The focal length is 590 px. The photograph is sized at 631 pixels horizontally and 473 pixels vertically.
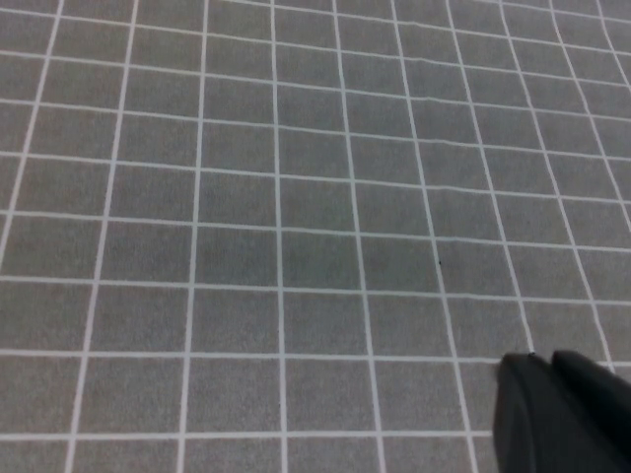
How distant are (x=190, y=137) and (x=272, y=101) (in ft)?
0.190

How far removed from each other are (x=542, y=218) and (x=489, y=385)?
4.70 inches

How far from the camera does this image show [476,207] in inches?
13.77

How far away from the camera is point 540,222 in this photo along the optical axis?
0.357 meters

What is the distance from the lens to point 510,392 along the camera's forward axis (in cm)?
10.4

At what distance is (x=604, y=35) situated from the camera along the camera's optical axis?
452mm

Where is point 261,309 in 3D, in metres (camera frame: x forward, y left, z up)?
(0.283, 0.024, -0.031)

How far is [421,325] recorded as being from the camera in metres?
0.299

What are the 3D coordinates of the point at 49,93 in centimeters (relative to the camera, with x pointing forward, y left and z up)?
(32.4, 14.1, 8.2)

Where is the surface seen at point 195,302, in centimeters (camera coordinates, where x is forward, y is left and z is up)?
(27.8, 5.4, -2.7)

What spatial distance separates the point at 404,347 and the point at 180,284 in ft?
0.368

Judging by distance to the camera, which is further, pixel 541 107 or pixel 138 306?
pixel 541 107

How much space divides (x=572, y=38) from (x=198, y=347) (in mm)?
362

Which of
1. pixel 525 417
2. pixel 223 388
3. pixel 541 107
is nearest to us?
pixel 525 417

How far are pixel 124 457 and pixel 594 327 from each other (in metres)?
0.247

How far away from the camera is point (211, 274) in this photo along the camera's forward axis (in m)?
0.287

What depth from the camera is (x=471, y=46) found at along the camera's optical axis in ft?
1.395

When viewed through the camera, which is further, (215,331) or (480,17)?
(480,17)

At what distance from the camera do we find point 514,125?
0.394m

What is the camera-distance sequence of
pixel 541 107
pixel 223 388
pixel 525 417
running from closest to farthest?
pixel 525 417 < pixel 223 388 < pixel 541 107

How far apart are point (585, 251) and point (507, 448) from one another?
280mm

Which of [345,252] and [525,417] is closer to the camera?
[525,417]

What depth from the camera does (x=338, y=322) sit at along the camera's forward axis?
0.949ft
